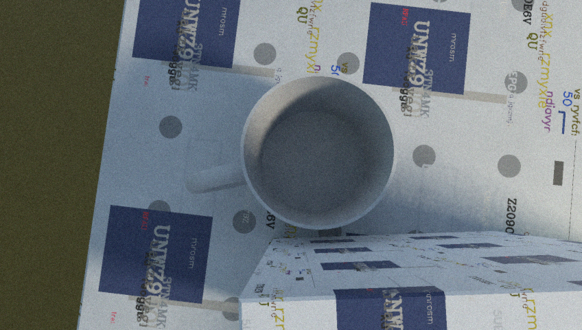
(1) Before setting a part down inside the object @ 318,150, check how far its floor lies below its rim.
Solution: 6.8 centimeters.
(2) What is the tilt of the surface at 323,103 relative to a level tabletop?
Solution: 85 deg.
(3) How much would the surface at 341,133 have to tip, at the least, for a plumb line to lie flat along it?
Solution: 90 deg.
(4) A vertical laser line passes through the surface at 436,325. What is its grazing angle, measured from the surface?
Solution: 90 deg.
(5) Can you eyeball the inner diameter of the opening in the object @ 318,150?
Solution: 7.5 centimeters.
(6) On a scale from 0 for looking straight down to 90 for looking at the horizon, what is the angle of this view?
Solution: 5 deg.
